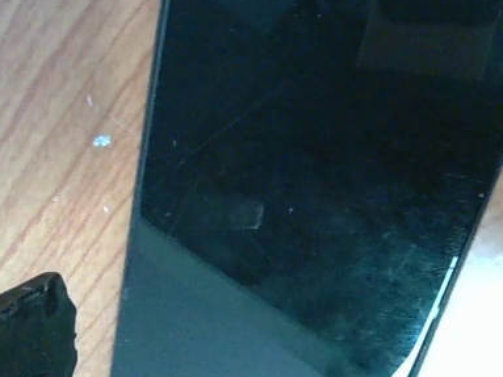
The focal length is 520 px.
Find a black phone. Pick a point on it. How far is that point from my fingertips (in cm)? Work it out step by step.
Where the fingertips would meet: at (321, 302), depth ≈ 9.6 cm
Black phone: at (356, 34), depth ≈ 10.2 cm
Ahead = object depth − fingertip depth = 10.2 − 9.6 = 0.6 cm
Right of the fingertips ≈ 0.7 cm
Down from the fingertips ≈ -5.1 cm
Total distance = √(ahead² + right² + down²) = √(0.6² + 0.7² + (-5.1)²) = 5.2 cm
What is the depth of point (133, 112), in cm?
11.8
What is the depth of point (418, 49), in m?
0.101
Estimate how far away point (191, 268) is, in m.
0.125
